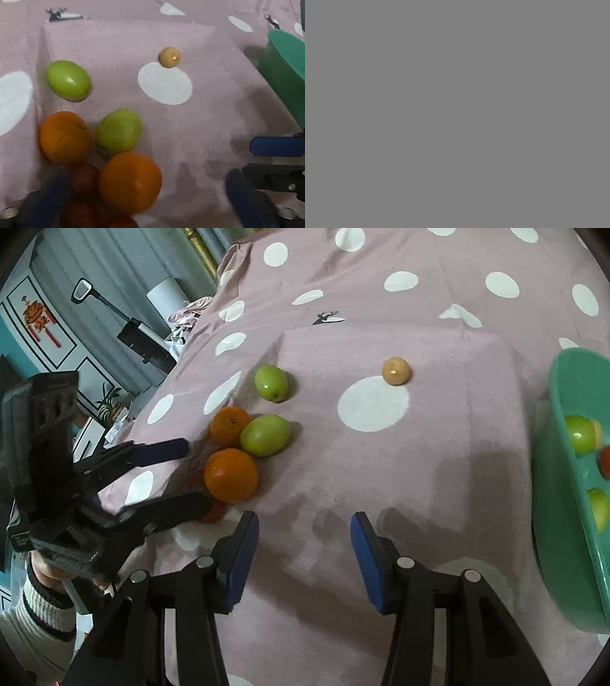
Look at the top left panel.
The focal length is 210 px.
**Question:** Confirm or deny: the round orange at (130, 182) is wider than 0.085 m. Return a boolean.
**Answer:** false

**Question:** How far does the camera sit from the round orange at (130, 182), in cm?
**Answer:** ~12.7 cm

